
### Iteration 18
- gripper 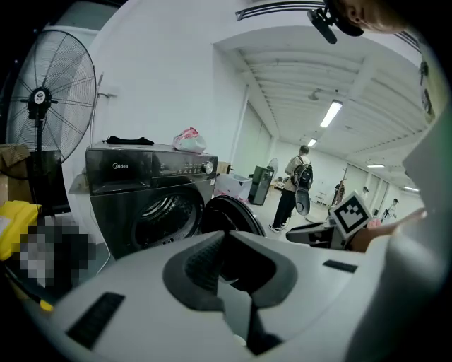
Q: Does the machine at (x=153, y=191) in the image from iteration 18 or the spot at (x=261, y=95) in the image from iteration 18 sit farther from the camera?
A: spot at (x=261, y=95) in the image from iteration 18

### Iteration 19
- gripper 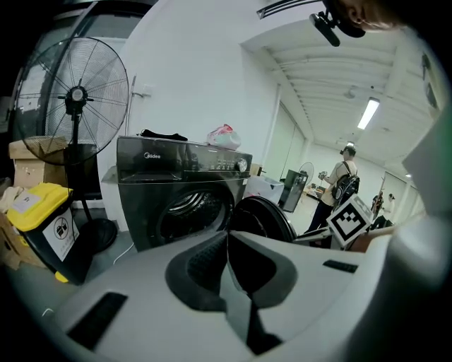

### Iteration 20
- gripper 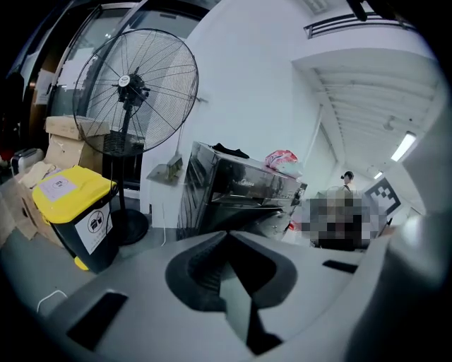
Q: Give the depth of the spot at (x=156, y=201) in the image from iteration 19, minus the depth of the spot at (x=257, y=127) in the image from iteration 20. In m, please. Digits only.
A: -0.75
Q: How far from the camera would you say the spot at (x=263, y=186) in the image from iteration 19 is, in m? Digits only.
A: 1.55
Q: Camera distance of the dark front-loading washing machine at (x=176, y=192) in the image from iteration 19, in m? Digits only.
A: 0.36
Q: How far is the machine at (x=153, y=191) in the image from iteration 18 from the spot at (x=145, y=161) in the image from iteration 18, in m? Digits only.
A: 0.11
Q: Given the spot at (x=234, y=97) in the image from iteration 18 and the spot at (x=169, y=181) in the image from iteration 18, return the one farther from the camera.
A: spot at (x=234, y=97) in the image from iteration 18
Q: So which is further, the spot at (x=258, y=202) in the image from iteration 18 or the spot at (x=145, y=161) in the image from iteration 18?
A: spot at (x=258, y=202) in the image from iteration 18
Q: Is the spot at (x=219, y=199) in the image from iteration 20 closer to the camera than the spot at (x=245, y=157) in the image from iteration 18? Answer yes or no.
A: yes
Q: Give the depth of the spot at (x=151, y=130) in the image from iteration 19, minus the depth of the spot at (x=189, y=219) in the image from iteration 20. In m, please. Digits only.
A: 0.32
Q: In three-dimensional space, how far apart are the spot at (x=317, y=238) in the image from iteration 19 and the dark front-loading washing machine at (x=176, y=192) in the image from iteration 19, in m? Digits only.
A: 0.43
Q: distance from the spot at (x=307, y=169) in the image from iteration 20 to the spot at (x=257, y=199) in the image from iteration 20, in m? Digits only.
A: 2.48
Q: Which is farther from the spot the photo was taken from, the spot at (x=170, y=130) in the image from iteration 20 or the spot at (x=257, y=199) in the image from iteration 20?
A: spot at (x=170, y=130) in the image from iteration 20
